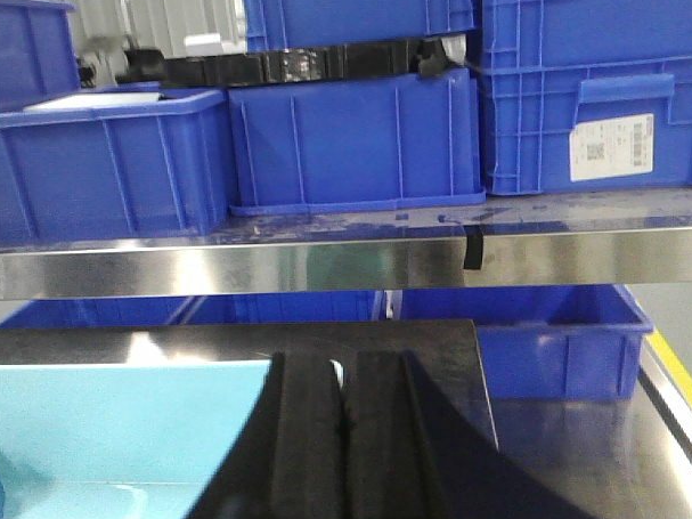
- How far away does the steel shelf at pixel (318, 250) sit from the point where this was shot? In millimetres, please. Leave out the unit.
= 604
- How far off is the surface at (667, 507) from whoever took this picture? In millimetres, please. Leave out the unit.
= 882
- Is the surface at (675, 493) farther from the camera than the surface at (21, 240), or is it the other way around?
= surface at (675, 493)
